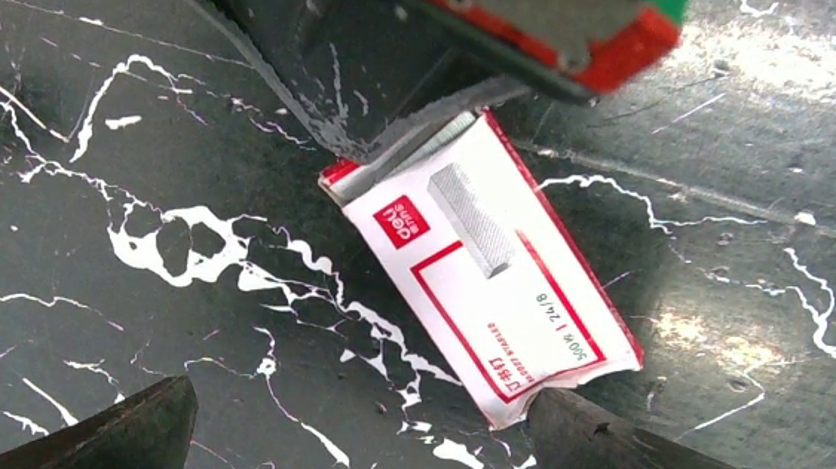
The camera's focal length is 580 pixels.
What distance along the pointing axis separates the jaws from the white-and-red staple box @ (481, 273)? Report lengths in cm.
1.2 centimeters.
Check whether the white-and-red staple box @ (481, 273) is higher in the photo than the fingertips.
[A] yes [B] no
[A] yes
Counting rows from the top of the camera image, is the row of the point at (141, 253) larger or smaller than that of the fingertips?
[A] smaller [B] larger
[A] smaller
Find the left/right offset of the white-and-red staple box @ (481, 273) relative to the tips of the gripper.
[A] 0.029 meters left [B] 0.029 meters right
[B] 0.029 meters right
